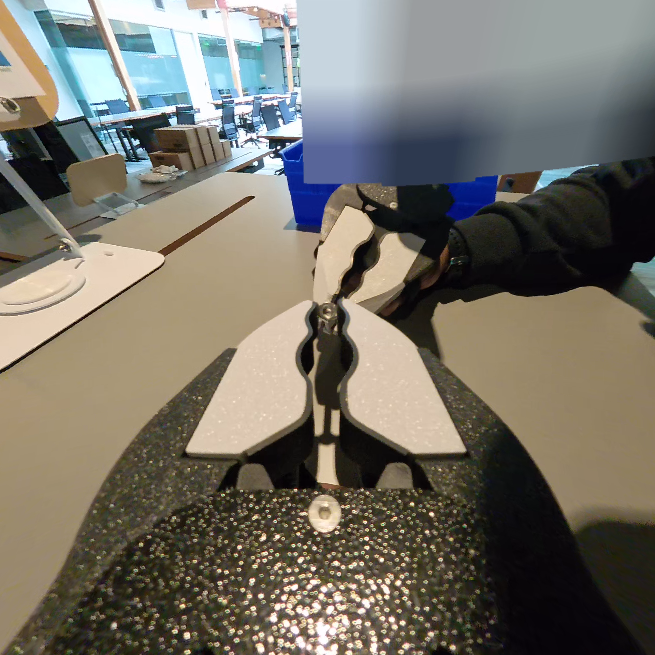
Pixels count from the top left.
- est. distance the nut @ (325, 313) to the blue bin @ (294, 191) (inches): 13.0
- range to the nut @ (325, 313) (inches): 5.8
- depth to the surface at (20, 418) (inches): 7.8
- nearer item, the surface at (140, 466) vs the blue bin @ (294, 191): surface at (140, 466)
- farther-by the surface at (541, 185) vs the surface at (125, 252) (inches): 86.4
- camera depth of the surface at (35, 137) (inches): 94.8
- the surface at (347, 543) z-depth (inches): 1.8
